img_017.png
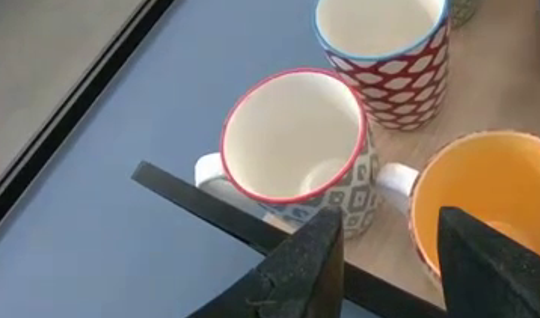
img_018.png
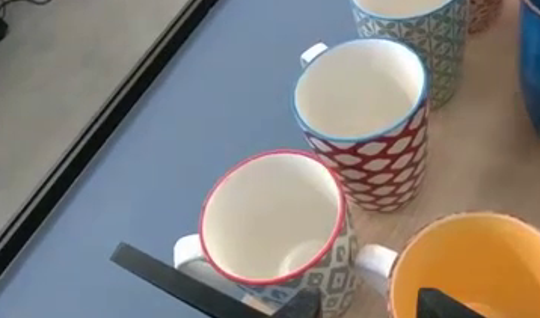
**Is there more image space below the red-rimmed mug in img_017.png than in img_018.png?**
yes

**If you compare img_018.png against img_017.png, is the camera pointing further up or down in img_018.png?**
up

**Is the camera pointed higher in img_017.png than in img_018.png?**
no

